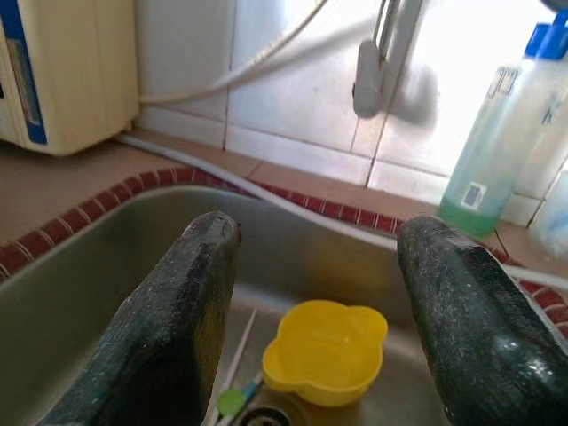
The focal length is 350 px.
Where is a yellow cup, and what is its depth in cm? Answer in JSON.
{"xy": [324, 355], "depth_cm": 37.9}
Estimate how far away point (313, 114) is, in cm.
42.6
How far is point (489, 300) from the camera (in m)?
0.06
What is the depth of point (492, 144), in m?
0.34
